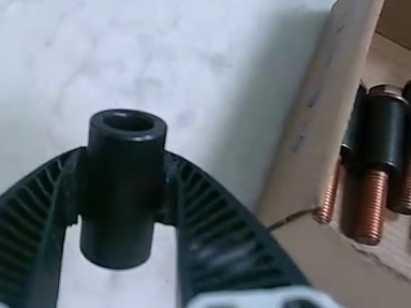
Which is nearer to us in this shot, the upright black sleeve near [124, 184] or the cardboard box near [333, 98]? That would be the upright black sleeve.
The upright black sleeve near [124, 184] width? The upright black sleeve near [124, 184]: about 20 millimetres.
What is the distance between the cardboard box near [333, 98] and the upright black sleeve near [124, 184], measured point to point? approx 104 millimetres
